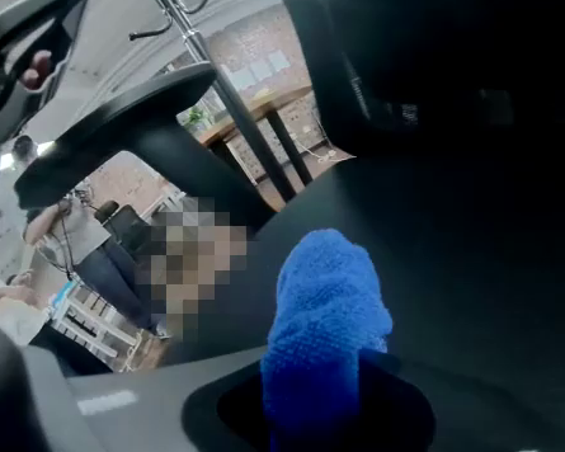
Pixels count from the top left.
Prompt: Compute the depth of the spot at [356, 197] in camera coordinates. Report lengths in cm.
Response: Depth: 21.3 cm.

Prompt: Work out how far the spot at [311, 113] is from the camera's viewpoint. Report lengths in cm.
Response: It's roughly 263.8 cm from the lens.

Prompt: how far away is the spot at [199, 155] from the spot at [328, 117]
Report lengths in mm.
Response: I'd say 202 mm.

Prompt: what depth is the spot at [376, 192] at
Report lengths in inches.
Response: It's roughly 8.1 in from the lens.

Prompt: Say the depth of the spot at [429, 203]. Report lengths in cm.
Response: Its depth is about 15.2 cm.

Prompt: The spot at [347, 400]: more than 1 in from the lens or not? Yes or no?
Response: yes

